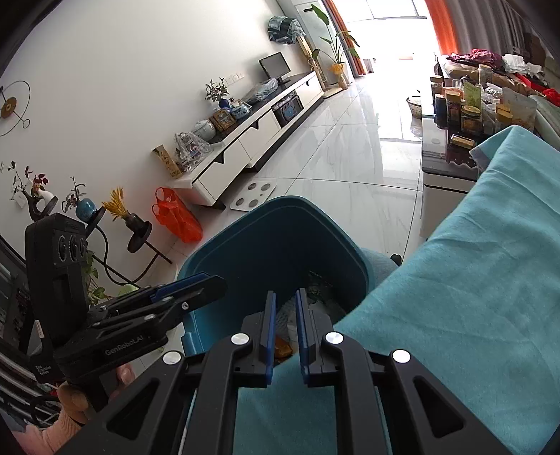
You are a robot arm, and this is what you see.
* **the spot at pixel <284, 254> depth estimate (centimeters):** 34.2
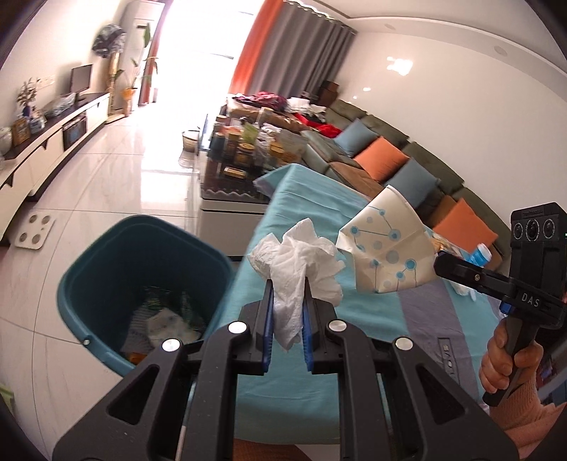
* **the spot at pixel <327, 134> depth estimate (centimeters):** 236.5
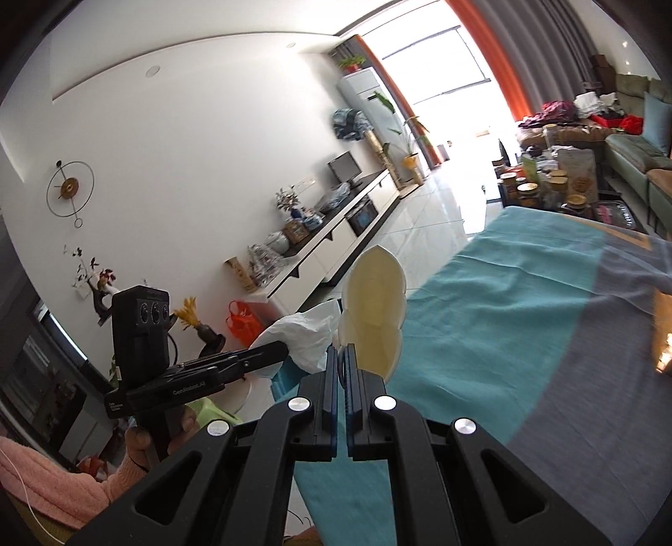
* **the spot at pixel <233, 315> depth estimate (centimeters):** 158.2
